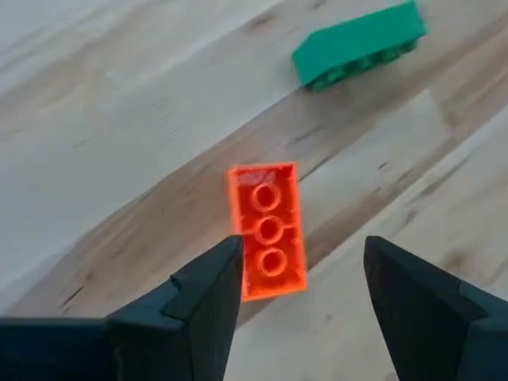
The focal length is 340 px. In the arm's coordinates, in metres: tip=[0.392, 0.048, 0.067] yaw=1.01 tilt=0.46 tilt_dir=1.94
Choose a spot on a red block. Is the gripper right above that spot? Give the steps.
Red block: at (268, 230)
Going straight down, the gripper lands at: (263, 235)
Gap right in the picture ≈ 0.003 m
Gap up in the picture ≈ 0.003 m
Picture right, in the arm's axes = (cos(yaw), sin(yaw)) = (cos(1.01), sin(1.01)) = (0.532, 0.847)
Picture up, in the arm's axes = (-sin(yaw), cos(yaw)) = (-0.847, 0.532)
Move = gap right * picture right + gap up * picture up = 0.003 * (0.532, 0.847) + 0.003 * (-0.847, 0.532) = (-0.001, 0.004) m
New position = tip + move = (0.392, 0.048) + (-0.001, 0.004) = (0.391, 0.052) m
Distance to move = sqrt((-0.001)^2 + 0.004^2) = 0.004 m
Lined up (within 0.02 m)? 0.004 < 0.02, so yes
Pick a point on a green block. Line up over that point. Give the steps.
Green block: at (359, 44)
Going straight down, the gripper lands at: (263, 235)
Gap right in the picture ≈ 0.046 m
Gap up in the picture ≈ 0.095 m
Picture right, in the arm's axes = (cos(yaw), sin(yaw)) = (cos(1.01), sin(1.01)) = (0.532, 0.847)
Picture up, in the arm's axes = (-sin(yaw), cos(yaw)) = (-0.847, 0.532)
Move = gap right * picture right + gap up * picture up = 0.046 * (0.532, 0.847) + 0.095 * (-0.847, 0.532) = (-0.056, 0.090) m
New position = tip + move = (0.392, 0.048) + (-0.056, 0.090) = (0.336, 0.138) m
Distance to move = sqrt((-0.056)^2 + 0.090^2) = 0.106 m
Lined up before the move (within 0.02 m)? 0.106 >= 0.02, so no
